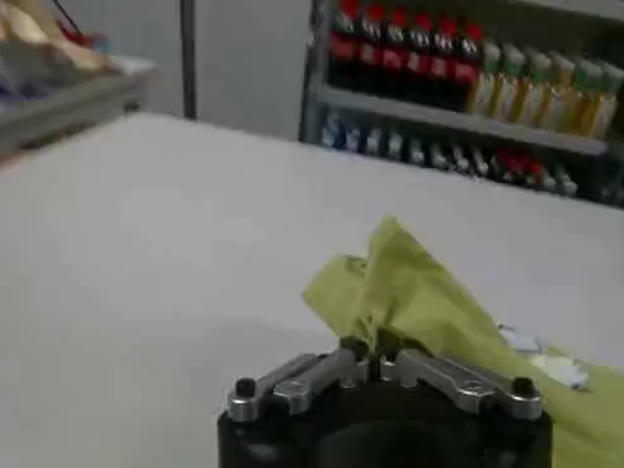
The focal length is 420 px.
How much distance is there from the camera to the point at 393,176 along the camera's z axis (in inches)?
23.01

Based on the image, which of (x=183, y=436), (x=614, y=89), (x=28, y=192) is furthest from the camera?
(x=614, y=89)

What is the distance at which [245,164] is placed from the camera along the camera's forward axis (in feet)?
1.814

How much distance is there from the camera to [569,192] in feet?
4.170

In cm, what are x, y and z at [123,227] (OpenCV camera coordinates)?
(-17.2, -0.6, 40.0)

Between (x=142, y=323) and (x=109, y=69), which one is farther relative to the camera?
(x=109, y=69)

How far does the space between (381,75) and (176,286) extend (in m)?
1.099

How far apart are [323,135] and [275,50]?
25.53 inches

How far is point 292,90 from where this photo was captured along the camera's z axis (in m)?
1.872

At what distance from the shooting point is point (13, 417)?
0.763 ft

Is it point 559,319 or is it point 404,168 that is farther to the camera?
point 404,168

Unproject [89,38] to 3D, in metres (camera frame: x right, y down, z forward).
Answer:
(-0.495, -0.437, 0.981)

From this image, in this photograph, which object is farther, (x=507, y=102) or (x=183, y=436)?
(x=507, y=102)

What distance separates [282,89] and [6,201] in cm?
159.6

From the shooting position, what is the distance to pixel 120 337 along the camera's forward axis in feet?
0.940

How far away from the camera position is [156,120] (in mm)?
649

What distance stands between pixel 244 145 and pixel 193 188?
0.157 m

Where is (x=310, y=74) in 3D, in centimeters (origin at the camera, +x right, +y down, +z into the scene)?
(-0.1, -44.1, 116.8)

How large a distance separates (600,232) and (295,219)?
1.300 feet

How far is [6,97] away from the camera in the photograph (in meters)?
0.630

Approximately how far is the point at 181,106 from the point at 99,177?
5.481 feet

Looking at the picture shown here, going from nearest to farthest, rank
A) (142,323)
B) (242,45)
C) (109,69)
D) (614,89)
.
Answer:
1. (142,323)
2. (109,69)
3. (614,89)
4. (242,45)

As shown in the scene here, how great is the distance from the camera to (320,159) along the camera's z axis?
0.603 meters
